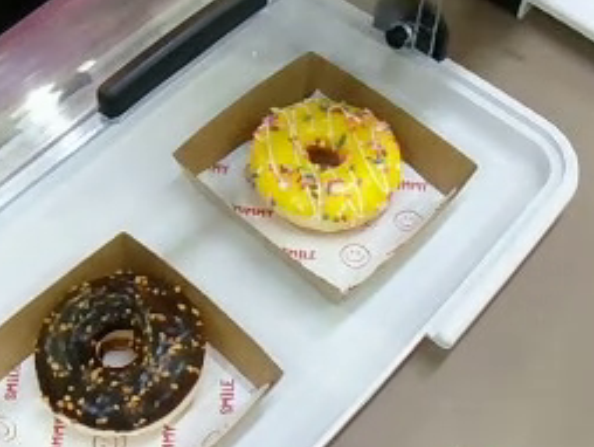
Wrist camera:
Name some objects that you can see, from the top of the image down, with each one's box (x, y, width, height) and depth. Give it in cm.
1. brown cardboard box: [173, 54, 304, 246]; 52.5 cm
2. yellow frosted donut: [250, 96, 152, 136]; 51.8 cm
3. chocolate donut: [35, 271, 171, 162]; 45.8 cm

